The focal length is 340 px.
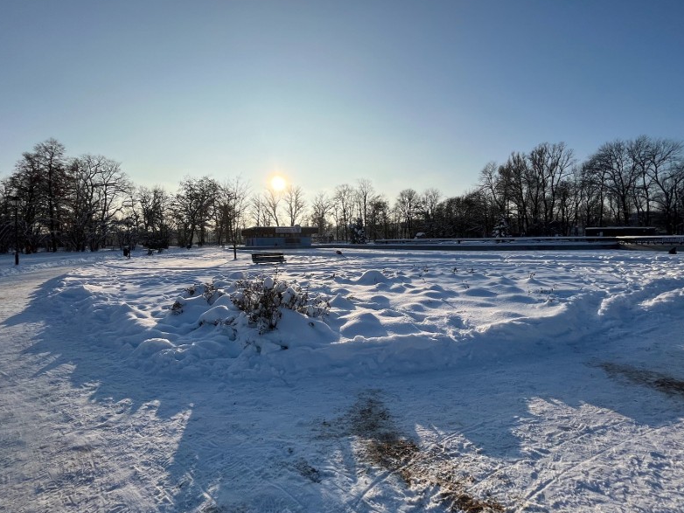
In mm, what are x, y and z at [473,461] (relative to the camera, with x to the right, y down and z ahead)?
(1026, 1602, 2712)

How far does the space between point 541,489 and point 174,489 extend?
2.54m

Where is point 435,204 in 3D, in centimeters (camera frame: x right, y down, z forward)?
(1956, -1101, 7240)

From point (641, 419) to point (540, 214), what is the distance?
183 feet

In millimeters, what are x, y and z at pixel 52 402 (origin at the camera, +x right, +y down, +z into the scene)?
(-3161, 1598, 3752)

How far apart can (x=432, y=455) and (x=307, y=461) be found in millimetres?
1006

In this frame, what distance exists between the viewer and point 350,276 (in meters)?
12.6

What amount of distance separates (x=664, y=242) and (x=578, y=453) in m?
28.4

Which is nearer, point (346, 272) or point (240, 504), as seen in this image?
point (240, 504)

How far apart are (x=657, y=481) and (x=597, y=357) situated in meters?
2.93

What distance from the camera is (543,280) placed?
1045 centimetres

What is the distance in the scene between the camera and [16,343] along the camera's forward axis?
19.0 feet

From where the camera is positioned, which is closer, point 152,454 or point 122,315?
point 152,454

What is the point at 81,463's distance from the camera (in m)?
2.73

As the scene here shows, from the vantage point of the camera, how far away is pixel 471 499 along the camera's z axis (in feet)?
7.60

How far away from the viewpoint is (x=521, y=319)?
5.99 m

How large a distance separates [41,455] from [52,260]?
27599 mm

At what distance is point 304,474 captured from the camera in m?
2.59

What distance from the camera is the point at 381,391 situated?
409cm

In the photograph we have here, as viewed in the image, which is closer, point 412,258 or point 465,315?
point 465,315

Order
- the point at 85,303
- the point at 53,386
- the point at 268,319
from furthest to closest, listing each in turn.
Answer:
the point at 85,303 > the point at 268,319 > the point at 53,386

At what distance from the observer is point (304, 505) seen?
89.8 inches

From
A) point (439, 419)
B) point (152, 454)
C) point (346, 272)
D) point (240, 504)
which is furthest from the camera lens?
point (346, 272)
